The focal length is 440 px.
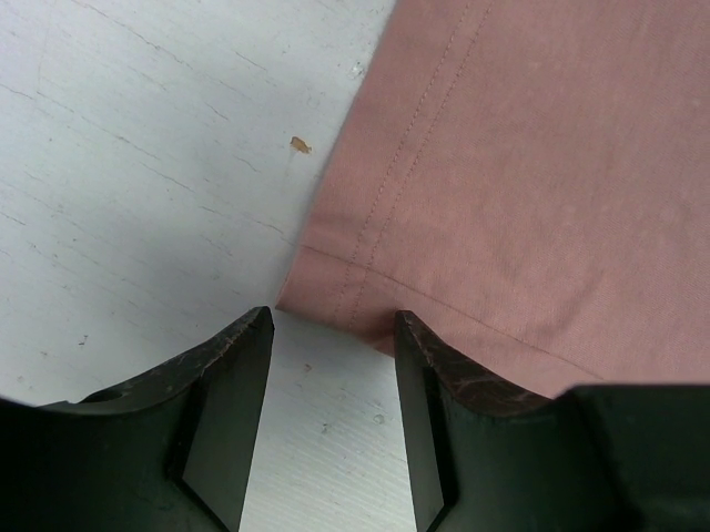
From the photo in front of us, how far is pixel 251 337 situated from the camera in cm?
12.3

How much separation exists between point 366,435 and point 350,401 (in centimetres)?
1.6

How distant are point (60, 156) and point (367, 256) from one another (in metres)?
0.109

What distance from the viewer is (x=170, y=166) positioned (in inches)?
5.68

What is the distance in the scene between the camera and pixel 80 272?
155 millimetres

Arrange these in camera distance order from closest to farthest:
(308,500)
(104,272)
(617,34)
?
(617,34), (104,272), (308,500)

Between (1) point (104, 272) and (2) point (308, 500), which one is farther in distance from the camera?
(2) point (308, 500)

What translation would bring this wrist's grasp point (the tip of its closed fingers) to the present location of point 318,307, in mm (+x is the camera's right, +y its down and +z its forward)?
(-4, -3, 6)

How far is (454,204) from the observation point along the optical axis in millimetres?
144

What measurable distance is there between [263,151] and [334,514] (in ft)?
0.482

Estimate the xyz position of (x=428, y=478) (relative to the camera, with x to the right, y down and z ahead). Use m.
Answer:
(0.016, 0.041, 0.086)

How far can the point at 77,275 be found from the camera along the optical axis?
155 millimetres

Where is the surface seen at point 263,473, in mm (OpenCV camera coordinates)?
(-34, 82, 175)

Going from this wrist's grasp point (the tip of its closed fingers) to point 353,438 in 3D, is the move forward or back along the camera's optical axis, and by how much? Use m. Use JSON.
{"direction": "forward", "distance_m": 0.020}

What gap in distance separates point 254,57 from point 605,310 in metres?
0.146

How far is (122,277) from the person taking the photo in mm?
155

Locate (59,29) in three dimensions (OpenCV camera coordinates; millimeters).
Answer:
(-89, -75, 134)

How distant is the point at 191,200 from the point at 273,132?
36 millimetres

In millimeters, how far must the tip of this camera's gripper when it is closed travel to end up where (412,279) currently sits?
31

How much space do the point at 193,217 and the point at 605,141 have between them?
5.41 inches

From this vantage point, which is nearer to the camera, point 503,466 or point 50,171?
point 503,466

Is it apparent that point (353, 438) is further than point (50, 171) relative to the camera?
Yes

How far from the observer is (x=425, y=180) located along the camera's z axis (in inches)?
5.61

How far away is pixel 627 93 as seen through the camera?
5.27 inches

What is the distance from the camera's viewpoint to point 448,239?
147 mm

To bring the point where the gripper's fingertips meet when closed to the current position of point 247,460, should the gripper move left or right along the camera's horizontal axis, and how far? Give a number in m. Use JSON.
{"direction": "left", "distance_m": 0.022}

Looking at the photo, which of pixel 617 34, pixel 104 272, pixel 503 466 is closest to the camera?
pixel 503 466
